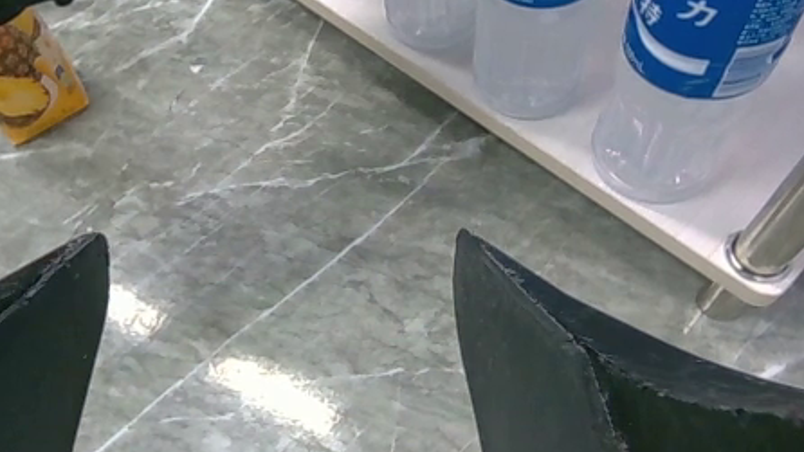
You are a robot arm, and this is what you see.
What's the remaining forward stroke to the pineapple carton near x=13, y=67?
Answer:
around 29.8 cm
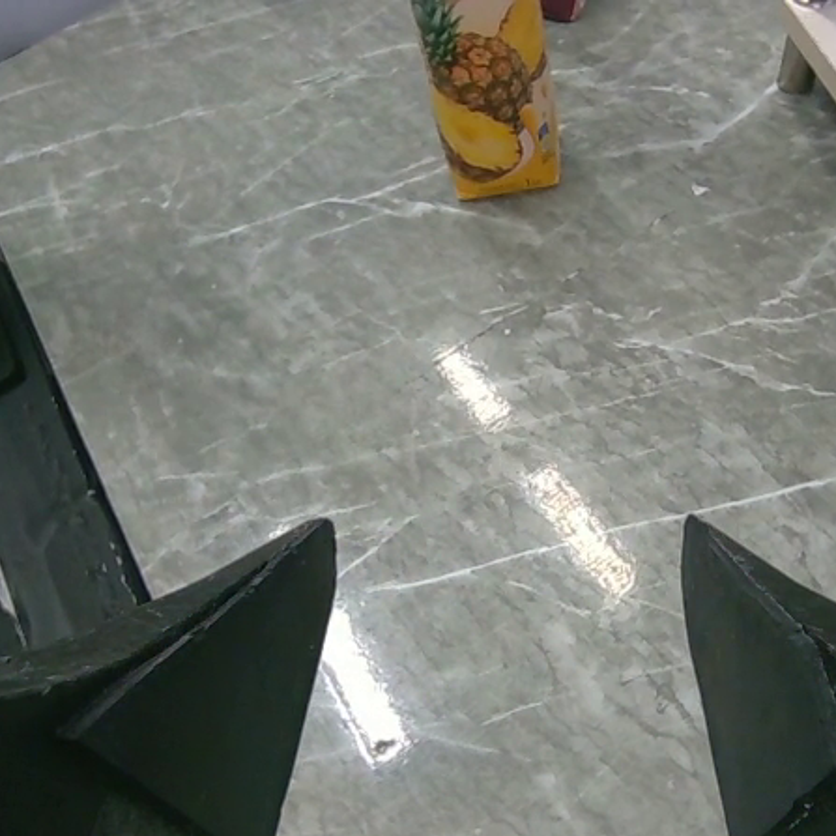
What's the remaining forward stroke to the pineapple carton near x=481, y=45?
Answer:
around 33.1 cm
